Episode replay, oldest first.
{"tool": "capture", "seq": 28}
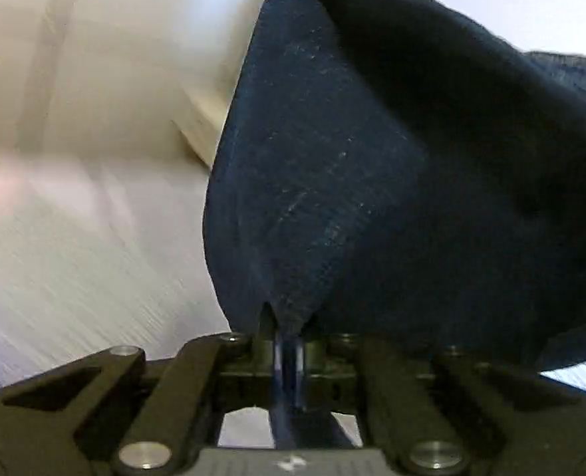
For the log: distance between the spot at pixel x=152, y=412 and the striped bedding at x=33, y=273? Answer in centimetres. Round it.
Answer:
roughly 57 cm
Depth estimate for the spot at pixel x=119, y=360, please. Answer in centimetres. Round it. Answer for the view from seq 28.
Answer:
roughly 9 cm
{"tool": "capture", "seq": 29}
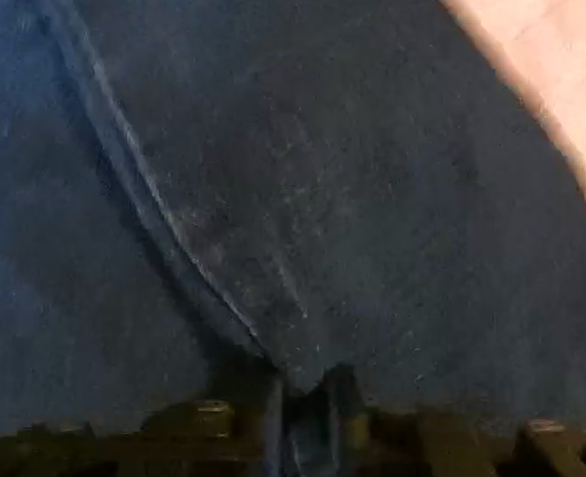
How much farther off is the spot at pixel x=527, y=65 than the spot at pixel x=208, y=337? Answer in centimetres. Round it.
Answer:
roughly 9 cm
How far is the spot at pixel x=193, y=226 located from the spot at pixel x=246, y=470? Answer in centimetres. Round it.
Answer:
roughly 8 cm
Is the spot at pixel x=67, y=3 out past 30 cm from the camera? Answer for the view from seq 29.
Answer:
no
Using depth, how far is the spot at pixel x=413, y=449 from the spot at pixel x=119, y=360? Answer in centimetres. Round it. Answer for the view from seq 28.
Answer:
roughly 6 cm
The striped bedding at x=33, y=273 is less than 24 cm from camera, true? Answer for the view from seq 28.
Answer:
no
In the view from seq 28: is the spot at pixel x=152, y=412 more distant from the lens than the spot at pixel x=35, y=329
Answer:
no
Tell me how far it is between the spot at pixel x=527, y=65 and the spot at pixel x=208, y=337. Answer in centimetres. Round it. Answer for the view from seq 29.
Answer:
roughly 18 cm
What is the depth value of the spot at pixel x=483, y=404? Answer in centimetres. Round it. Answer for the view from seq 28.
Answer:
roughly 8 cm
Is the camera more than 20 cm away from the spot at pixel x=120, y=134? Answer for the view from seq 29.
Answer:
no
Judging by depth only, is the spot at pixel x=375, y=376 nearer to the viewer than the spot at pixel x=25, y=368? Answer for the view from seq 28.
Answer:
yes
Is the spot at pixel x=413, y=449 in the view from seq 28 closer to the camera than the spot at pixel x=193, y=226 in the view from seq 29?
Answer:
yes
